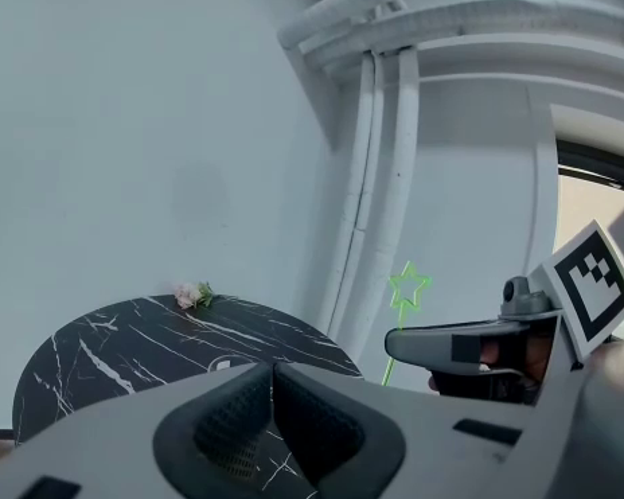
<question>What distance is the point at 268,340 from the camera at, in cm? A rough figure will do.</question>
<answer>57 cm</answer>
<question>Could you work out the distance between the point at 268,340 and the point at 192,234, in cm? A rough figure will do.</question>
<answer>51 cm</answer>
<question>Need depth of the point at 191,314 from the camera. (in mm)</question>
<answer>595 mm</answer>
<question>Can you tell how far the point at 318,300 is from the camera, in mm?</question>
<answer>1302 mm</answer>
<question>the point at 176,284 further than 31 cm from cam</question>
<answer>yes</answer>
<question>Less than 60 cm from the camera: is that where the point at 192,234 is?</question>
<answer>no</answer>
